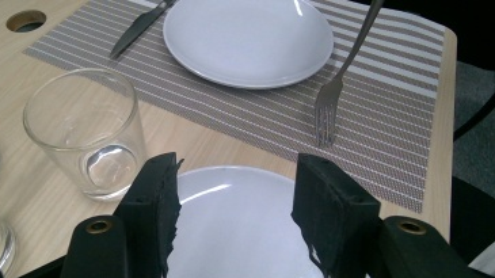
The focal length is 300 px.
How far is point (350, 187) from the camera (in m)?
0.08
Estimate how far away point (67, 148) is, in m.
0.18
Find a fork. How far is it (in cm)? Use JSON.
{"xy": [330, 92], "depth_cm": 31.9}
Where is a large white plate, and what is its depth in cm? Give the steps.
Pixel: (254, 44)
Edge pixels: (167, 44), (332, 44)
Span in pixels = 332 − 167 = 165 px
True span ≈ 19.1 cm
Depth = focal length × true span ÷ span in pixels = 300 × 19.1 ÷ 165 = 34.7 cm
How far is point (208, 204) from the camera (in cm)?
24.0
